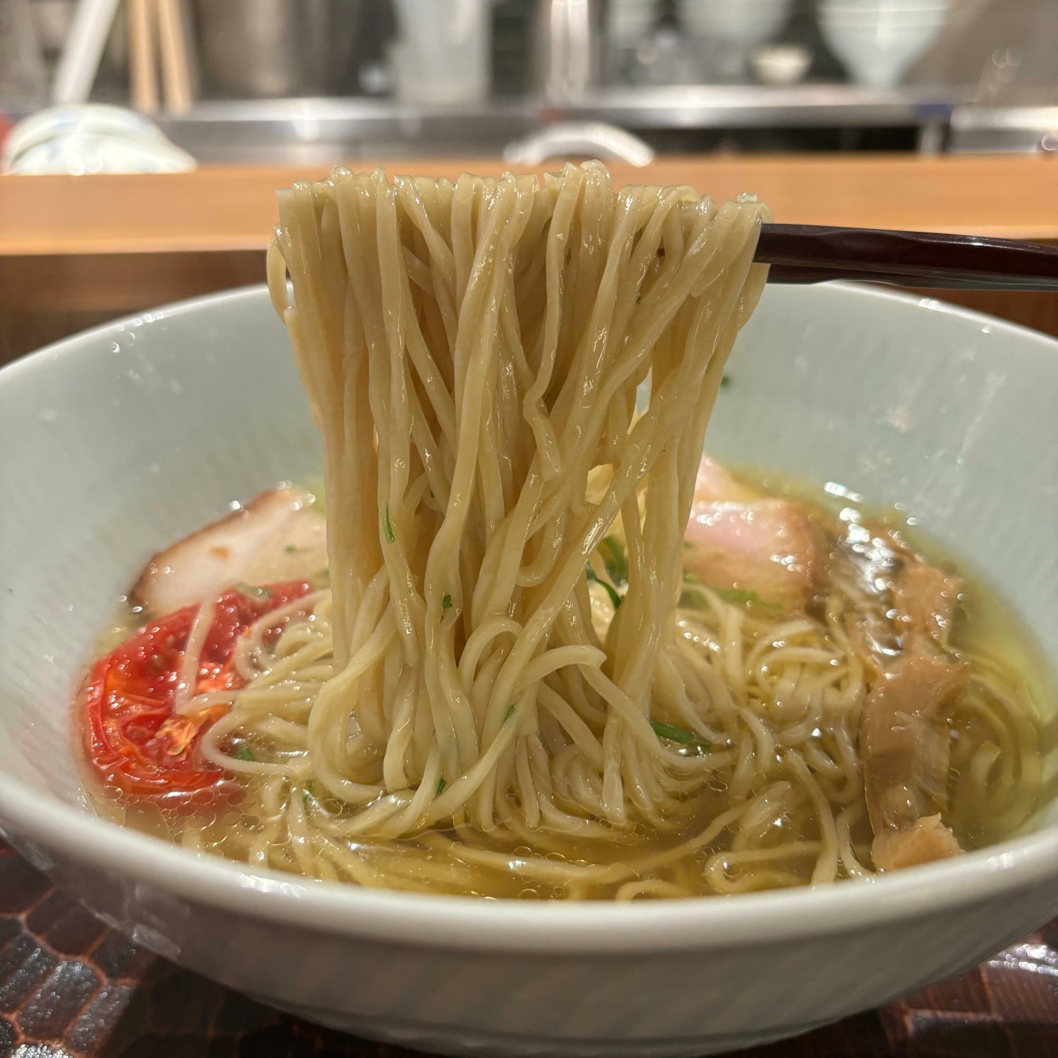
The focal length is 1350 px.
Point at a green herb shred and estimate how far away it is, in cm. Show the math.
Position in the image: (679, 735)
Edge pixels: (650, 723), (709, 747)
Size in the image = √((709 − 650)² + (747 − 723)²) = 64 px
Actual size ≈ 1.1 cm
Distance from the camera = focal length × actual size / size in the image = 1350 × 1.1 / 64 = 23.2 cm
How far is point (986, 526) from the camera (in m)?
0.27
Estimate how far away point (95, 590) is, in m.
0.25
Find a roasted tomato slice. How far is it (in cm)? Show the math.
Position in the image: (150, 695)
Edge pixels: (106, 782), (285, 581)
Size in the image = √((285 − 106)² + (782 − 581)²) = 269 px
Actual size ≈ 4.7 cm
Distance from the camera = focal length × actual size / size in the image = 1350 × 4.7 / 269 = 23.6 cm
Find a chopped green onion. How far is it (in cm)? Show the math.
Position in the image: (745, 598)
Edge pixels: (712, 589), (782, 606)
Size in the image = √((782 − 712)² + (606 − 589)²) = 72 px
Actual size ≈ 1.5 cm
Distance from the camera = focal length × actual size / size in the image = 1350 × 1.5 / 72 = 28.1 cm
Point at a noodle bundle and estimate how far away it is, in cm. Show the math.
Position in the image: (516, 582)
Edge pixels: (383, 175), (675, 893)
Size in the image = √((675 − 383)² + (893 − 175)²) = 775 px
Actual size ≈ 12.3 cm
Distance from the camera = focal length × actual size / size in the image = 1350 × 12.3 / 775 = 21.4 cm
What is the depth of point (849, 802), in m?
0.23
